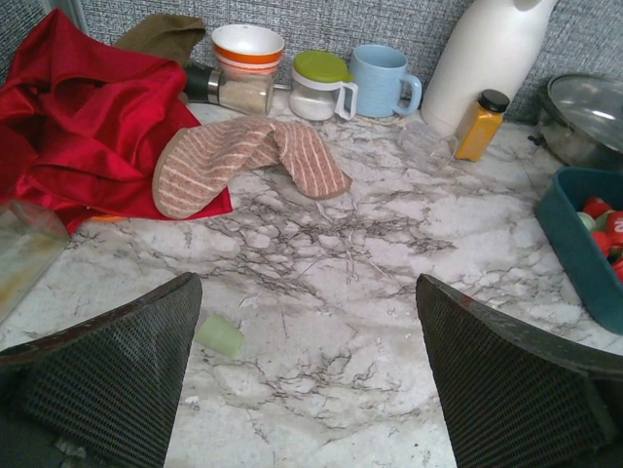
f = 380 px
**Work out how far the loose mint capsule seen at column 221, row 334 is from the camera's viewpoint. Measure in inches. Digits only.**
13.6

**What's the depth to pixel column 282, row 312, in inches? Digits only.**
15.7

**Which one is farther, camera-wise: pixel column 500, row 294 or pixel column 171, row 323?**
pixel column 500, row 294

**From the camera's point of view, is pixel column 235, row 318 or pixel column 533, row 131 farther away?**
pixel column 533, row 131

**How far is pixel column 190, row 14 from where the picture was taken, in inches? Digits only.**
24.9

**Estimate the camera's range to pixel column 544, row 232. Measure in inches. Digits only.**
21.3

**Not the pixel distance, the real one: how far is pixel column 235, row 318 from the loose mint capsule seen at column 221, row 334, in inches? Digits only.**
1.6

